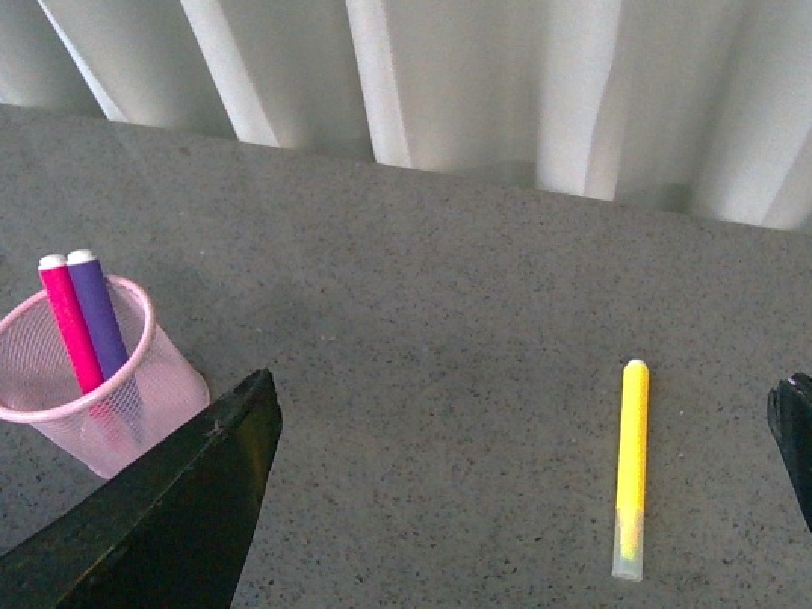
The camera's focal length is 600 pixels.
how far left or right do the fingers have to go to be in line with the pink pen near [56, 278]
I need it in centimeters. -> Something like 22.9 centimeters to the left.
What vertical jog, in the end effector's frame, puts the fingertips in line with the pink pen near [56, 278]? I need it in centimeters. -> The gripper should go 10.3 centimeters down.
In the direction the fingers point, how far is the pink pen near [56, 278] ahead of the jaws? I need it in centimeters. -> Around 19.7 centimeters to go.
